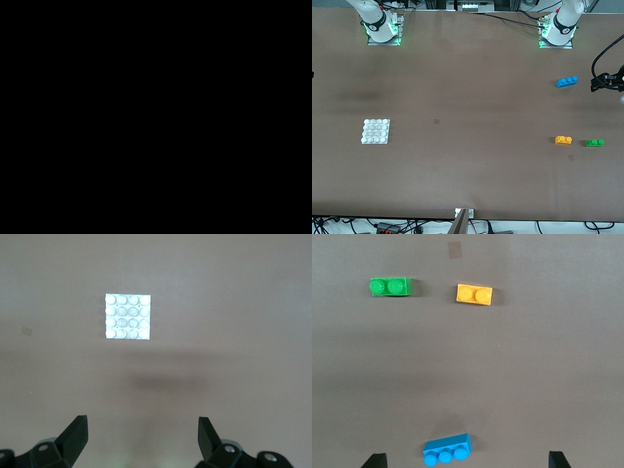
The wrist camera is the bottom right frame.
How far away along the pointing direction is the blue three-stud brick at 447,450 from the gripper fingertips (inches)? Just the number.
15.2
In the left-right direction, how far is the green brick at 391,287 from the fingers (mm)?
left: 158
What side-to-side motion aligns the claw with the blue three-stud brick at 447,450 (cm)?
left: 7.2
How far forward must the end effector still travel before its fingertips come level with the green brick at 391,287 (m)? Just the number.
0.326
